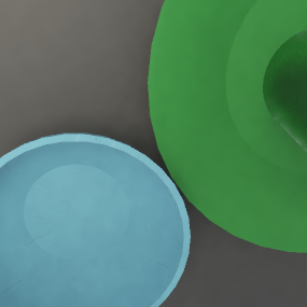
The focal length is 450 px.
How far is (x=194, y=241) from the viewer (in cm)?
24.9

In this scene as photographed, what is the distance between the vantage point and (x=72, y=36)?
0.21 meters

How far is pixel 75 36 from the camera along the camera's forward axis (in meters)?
0.21

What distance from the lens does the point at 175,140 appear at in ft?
0.70

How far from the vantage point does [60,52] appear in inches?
8.20

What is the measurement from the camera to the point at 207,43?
0.681 ft
